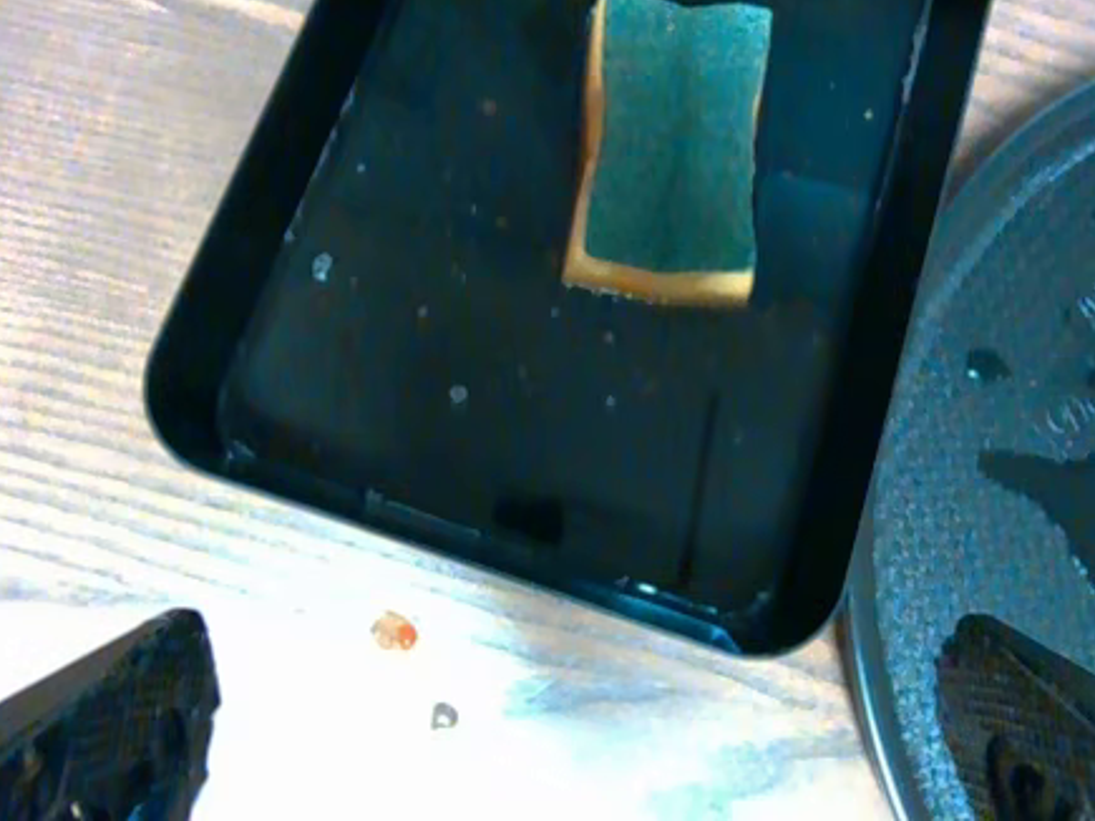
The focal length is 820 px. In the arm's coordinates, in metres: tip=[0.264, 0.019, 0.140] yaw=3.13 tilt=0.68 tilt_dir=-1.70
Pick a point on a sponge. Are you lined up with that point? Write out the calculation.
Sponge: at (663, 220)
Where the gripper would land, going straight down: (526, 592)
Error right in the picture ≈ 0.036 m
Error up in the picture ≈ 0.105 m
Picture right, in the arm's axes = (cos(yaw), sin(yaw)) = (cos(3.13), sin(3.13)) = (-1.000, 0.012)
Picture up, in the arm's axes = (-sin(yaw), cos(yaw)) = (-0.012, -1.000)
Move = error right · picture right + error up · picture up = 0.036 · (-1.000, 0.012) + 0.105 · (-0.012, -1.000) = (-0.037, -0.105) m
Goal = tip + move = (0.264, 0.019) + (-0.037, -0.105) = (0.227, -0.086) m
Distance to move = √((-0.037)² + (-0.105)²) = 0.111 m
Lined up (within 0.02 m)? 0.111 ≥ 0.02, so no
